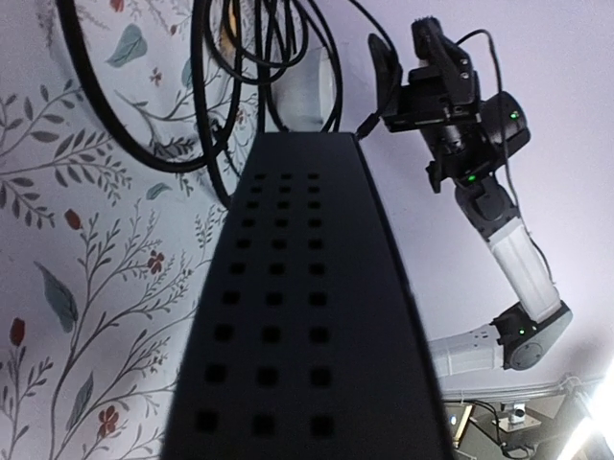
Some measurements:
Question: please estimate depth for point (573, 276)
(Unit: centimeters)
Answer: 59.4

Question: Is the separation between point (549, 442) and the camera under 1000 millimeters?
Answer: Yep.

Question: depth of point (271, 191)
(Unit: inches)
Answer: 3.2

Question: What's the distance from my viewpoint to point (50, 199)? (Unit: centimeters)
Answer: 9.6

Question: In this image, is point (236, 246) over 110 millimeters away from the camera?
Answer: Nope.

